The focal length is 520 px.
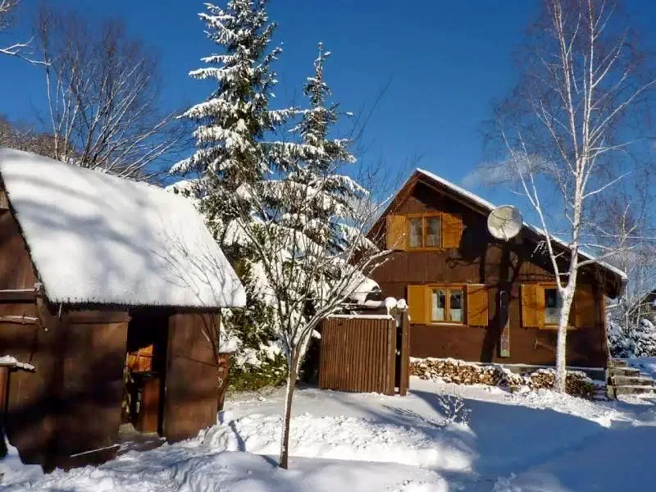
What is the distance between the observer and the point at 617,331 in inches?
974

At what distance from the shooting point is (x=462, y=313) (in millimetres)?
17234

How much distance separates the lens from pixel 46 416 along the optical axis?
636 cm

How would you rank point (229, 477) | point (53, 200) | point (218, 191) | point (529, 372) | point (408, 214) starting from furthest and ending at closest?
1. point (408, 214)
2. point (529, 372)
3. point (218, 191)
4. point (53, 200)
5. point (229, 477)

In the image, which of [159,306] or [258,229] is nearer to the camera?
[159,306]

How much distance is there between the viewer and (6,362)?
21.3 ft

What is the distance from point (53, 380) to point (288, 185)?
13.3 ft

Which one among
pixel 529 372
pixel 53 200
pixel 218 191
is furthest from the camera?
pixel 529 372

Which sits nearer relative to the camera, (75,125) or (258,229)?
(258,229)

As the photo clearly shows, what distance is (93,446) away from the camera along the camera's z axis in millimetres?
6832

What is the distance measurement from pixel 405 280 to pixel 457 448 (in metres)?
10.7

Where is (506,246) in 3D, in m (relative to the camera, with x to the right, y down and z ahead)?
(5.68, 0.01, 16.61)

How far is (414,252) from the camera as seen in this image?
1822cm

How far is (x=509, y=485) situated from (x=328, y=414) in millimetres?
3894

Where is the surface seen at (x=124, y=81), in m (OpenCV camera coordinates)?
(-6.43, -5.19, 16.45)

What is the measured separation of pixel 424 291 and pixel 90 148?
39.1 feet

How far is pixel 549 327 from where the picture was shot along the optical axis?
15.6 m

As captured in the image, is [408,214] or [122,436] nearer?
[122,436]

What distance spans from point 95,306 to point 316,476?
3531 mm

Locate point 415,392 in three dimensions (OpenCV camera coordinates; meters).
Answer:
(2.22, 3.71, 13.23)

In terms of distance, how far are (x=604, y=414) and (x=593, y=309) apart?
399 centimetres

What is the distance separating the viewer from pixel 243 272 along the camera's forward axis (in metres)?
13.3

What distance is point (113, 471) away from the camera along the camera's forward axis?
655 centimetres
